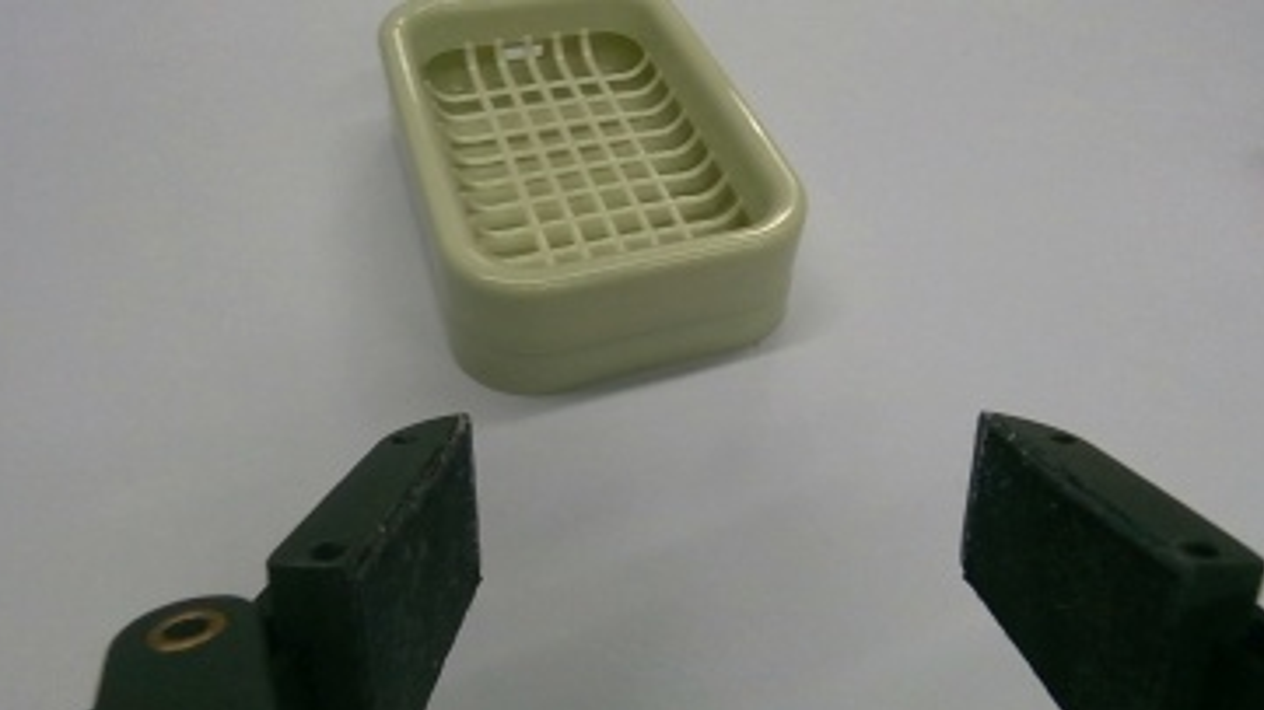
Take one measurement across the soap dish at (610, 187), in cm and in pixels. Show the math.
Physical size ≈ 8.4 cm
Opposite edges: (426, 211), (763, 130)
Apparent size = sqrt((763 - 426)^2 + (211 - 130)^2) = 347 px
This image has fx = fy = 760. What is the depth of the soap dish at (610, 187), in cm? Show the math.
Distance = focal length * physical size / apparent size = 760 * 8.4 / 347 = 18.4 cm
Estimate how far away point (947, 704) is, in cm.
14.1
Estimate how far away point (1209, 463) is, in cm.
17.7
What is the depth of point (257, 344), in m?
0.180
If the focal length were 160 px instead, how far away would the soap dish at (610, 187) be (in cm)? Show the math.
Distance = focal length * physical size / apparent size = 160 * 8.4 / 347 = 3.9 cm
